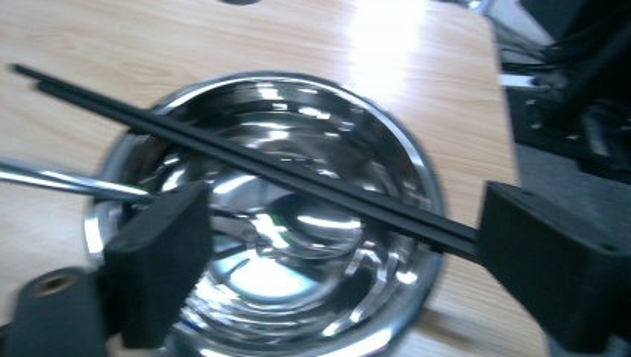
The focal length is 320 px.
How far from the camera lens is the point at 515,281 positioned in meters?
0.08

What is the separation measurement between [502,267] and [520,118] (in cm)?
139.1

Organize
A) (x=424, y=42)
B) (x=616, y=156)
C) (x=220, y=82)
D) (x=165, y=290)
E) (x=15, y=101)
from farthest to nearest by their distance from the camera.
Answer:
(x=616, y=156) > (x=424, y=42) > (x=15, y=101) > (x=220, y=82) > (x=165, y=290)

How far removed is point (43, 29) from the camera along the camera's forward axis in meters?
0.24

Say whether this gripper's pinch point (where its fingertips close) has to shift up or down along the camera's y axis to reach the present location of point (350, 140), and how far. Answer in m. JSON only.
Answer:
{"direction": "up", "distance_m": 0.026}

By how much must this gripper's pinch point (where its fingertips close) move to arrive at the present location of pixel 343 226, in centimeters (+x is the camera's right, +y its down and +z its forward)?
(0.5, 1.7, 4.5)

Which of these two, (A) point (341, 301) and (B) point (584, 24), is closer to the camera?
(A) point (341, 301)

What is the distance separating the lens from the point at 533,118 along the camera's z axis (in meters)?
1.24

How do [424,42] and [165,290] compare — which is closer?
[165,290]

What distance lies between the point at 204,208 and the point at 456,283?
13.9 centimetres

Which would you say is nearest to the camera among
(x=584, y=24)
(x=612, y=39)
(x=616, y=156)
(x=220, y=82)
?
(x=220, y=82)

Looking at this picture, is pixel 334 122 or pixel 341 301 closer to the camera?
pixel 341 301

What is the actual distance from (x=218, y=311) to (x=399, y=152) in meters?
0.11

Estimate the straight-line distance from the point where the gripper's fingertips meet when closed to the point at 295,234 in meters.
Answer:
0.05

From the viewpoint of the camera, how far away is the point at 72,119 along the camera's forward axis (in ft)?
0.63

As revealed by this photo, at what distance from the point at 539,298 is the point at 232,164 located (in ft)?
0.34

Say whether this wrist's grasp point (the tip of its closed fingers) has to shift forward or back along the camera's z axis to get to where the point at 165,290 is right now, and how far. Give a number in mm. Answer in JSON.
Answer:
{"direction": "back", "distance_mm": 44}

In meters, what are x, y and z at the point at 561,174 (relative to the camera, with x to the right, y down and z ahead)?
(0.856, -0.011, 1.112)

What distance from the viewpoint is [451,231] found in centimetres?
11.9

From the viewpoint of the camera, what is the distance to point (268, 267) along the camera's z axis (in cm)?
15.2

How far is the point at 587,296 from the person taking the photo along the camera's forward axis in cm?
6.1

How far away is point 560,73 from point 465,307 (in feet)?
5.62

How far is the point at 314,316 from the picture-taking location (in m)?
0.13

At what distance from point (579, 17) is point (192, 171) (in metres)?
1.74

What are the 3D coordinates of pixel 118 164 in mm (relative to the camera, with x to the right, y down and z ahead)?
(-75, -5, 123)

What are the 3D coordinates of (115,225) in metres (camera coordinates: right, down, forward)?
(-0.069, 0.016, 0.110)

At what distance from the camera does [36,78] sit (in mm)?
139
